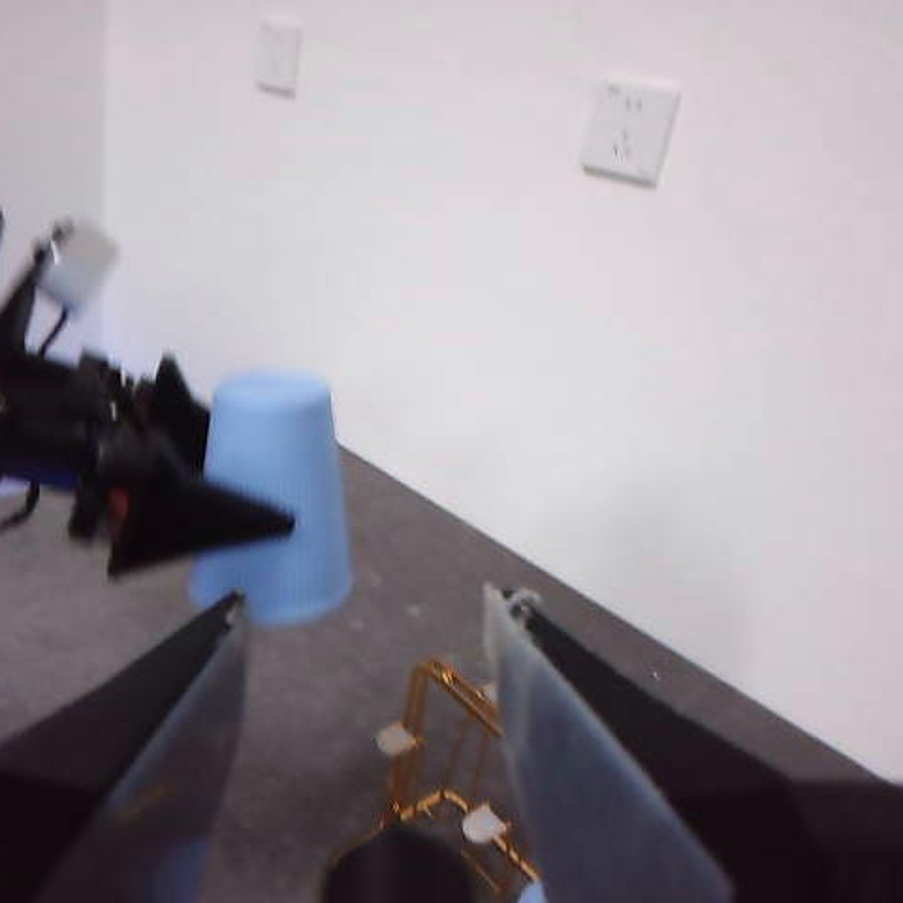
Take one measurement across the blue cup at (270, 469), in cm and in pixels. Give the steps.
Physical span ≈ 11.7 cm
Endpoints: (270, 371), (270, 623)
Apparent span = 623 - 371 = 252 px
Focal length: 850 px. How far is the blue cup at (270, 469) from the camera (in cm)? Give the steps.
Distance from the camera = focal length × physical span / apparent span = 850 × 11.7 / 252 = 39.5 cm
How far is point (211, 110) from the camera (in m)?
1.18
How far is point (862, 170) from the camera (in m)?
0.68
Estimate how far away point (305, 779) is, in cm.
69.2
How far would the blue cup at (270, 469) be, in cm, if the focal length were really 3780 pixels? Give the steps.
Distance from the camera = focal length × physical span / apparent span = 3780 × 11.7 / 252 = 175.5 cm
